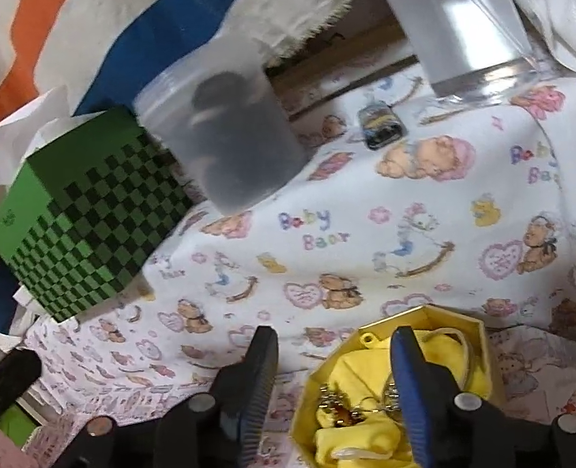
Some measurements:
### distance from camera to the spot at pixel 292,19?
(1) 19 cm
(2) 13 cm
(1)

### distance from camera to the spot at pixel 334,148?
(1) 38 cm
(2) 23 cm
(2)

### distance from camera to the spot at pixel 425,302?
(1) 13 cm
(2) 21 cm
(2)

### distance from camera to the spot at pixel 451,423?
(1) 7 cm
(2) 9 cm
(1)

